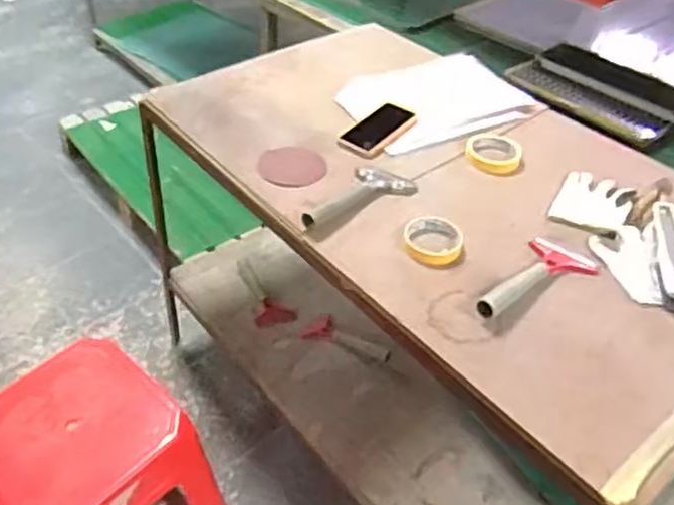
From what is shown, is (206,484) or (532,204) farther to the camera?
(206,484)

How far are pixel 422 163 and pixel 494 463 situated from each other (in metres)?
0.615

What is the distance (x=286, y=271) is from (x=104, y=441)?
27.71 inches

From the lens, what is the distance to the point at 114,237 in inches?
86.55

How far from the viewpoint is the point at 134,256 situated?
213.4 centimetres

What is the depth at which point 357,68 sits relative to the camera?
4.748 feet

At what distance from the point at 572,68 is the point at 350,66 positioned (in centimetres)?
51.6

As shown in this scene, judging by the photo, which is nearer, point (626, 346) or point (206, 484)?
point (626, 346)

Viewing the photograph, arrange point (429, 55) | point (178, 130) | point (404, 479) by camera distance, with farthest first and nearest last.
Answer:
point (429, 55)
point (404, 479)
point (178, 130)

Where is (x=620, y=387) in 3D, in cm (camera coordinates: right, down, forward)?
(34.0, 16.1, 83.4)

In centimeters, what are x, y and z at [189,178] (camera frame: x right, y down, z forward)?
(-50.5, -25.4, 221.4)

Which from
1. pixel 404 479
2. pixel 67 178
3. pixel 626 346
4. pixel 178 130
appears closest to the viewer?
pixel 626 346

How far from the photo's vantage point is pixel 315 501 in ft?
4.996

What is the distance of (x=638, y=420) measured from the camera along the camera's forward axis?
2.628ft

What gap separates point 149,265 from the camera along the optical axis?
208.8cm

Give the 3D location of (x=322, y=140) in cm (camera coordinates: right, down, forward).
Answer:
(-2.8, -21.2, 123.4)

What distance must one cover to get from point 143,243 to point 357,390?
1025 millimetres

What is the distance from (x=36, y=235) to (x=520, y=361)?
1945 mm

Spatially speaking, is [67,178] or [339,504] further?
[67,178]

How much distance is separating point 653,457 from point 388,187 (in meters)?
0.552

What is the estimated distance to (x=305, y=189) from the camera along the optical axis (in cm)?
112.6

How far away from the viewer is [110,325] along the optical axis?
6.239 ft

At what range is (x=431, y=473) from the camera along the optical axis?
53.06 inches
